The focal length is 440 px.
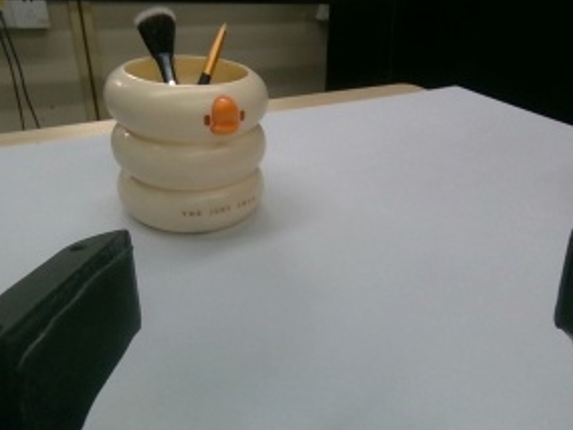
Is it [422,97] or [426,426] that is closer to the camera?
[426,426]

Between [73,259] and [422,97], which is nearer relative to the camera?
[73,259]

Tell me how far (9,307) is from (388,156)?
40.6cm

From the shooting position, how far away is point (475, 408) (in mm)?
194

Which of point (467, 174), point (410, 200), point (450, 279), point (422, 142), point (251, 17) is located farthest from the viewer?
point (251, 17)

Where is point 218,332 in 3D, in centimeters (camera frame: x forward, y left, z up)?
(22.6, 3.4, -6.0)

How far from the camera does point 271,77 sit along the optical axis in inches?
72.50

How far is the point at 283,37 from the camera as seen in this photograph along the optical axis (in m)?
1.788

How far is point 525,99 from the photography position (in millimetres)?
1081

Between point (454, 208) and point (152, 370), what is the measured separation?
0.856 ft

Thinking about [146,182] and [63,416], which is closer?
[63,416]

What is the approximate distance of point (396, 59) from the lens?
1513mm

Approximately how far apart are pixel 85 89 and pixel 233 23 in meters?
0.579

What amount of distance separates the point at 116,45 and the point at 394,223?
138.9 centimetres

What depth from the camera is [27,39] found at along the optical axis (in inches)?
49.91

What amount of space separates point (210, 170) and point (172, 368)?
120 millimetres

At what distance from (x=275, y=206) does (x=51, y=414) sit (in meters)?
0.280

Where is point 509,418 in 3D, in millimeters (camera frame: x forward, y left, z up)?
(191, -100, -92)

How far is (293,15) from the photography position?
1765 millimetres

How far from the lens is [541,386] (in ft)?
0.679

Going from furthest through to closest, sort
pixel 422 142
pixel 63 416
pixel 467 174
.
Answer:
pixel 422 142 > pixel 467 174 > pixel 63 416

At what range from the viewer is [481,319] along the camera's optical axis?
24.4 centimetres

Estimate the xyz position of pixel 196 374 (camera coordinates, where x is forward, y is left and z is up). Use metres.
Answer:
(0.203, 0.041, -0.074)
